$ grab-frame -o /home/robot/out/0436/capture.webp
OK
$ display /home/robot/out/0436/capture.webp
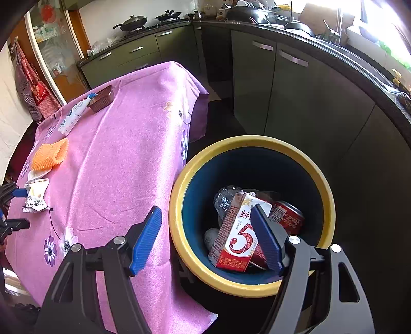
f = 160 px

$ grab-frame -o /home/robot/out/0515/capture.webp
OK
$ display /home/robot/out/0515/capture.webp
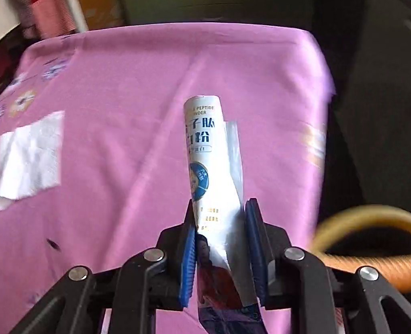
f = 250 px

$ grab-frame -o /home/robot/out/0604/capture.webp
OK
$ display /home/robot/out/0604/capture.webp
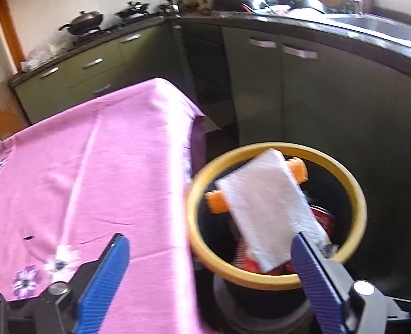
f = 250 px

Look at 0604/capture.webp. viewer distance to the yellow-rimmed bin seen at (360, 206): 0.258 metres
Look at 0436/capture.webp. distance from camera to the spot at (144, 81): 0.306 metres
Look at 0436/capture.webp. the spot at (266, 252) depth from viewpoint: 0.078 metres
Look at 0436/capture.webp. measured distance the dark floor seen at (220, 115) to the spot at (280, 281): 1.206 metres
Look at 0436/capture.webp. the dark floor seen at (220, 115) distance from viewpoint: 1.202 metres
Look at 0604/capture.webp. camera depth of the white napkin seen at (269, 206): 0.292 metres
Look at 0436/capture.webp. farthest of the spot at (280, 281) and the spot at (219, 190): the spot at (219, 190)
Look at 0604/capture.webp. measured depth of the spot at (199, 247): 0.263 metres
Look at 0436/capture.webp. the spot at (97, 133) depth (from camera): 0.239 metres
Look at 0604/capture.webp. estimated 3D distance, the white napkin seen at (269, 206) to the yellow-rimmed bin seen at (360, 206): 0.115 metres
